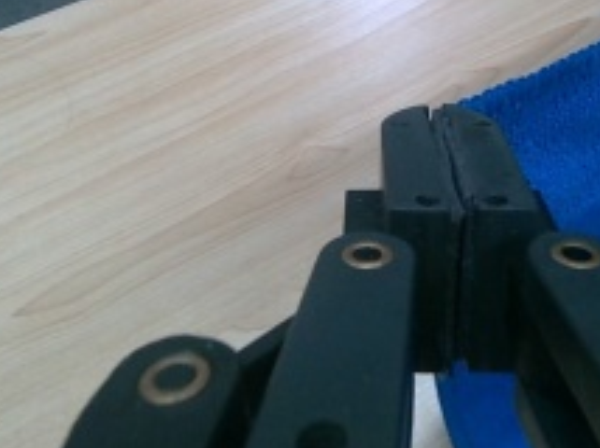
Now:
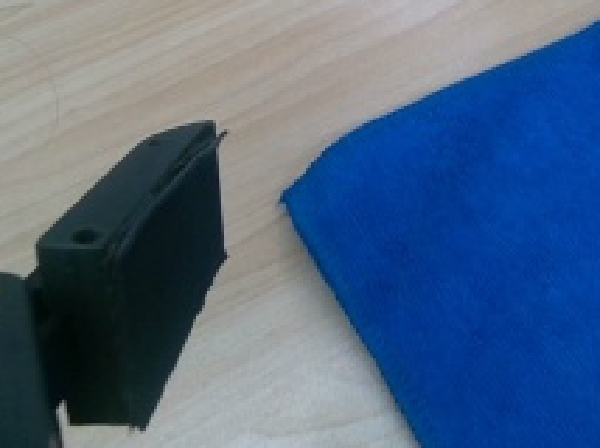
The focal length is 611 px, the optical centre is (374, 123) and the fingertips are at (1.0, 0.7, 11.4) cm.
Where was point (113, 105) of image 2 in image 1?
[116, 105]
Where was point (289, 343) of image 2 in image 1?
[260, 267]
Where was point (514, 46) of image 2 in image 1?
[432, 54]
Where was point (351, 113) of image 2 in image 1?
[304, 105]
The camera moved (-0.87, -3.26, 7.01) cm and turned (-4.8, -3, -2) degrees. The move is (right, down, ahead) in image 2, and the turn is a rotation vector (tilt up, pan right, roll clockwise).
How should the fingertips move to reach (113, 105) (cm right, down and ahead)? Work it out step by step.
In image 1: (116, 105)
Lens distortion: small
With the camera's turn undone = (116, 105) rotated by (4.8, 3, 2) degrees = (153, 46)
Shift in y = 46 - 105 = -59 px
Pixels from centre = 46 - 123 = -77 px
Depth = (focal length * move down - pixels from centre * move ahead) / shift = (611 * (-3.26) - (-77) * 7.01) / (-59) = (-1991.86 - (-539.77)) / (-59) = -1452.09 / (-59) = 24.6 cm
Right of the camera = (x - centre x) * depth / focal length = (113 - 374) * 24.6 / 611 = -10.5 cm
Down from the camera = (y - centre y) * depth / focal length = (105 - 123) * 24.6 / 611 = -0.7 cm
Offset = (right, down, depth) - fingertips = (-10.5, -0.7, 24.6) - (1.0, 0.7, 11.4) = (-11.5, -1.4, 13.2) cm
Would the fingertips close on that exact spot? no
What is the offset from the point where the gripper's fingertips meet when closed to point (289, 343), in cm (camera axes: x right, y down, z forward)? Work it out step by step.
In image 1: (260, 267)
Lens distortion: small
With the camera's turn undone = (260, 267) rotated by (4.8, 3, 2) degrees = (290, 210)
Shift in y = 210 - 343 = -133 px
Pixels from centre = 210 - 123 = 87 px
Depth = (focal length * move down - pixels from centre * move ahead) / shift = (611 * (-3.26) - 87 * 7.01) / (-133) = (-1991.86 - 609.87) / (-133) = -2601.73 / (-133) = 19.6 cm
Right of the camera = (x - centre x) * depth / focal length = (289 - 374) * 19.6 / 611 = -2.7 cm
Down from the camera = (y - centre y) * depth / focal length = (343 - 123) * 19.6 / 611 = 7.1 cm
Offset = (right, down, depth) - fingertips = (-2.7, 7.1, 19.6) - (1.0, 0.7, 11.4) = (-3.7, 6.4, 8.2) cm
Would the fingertips close on that exact spot? no
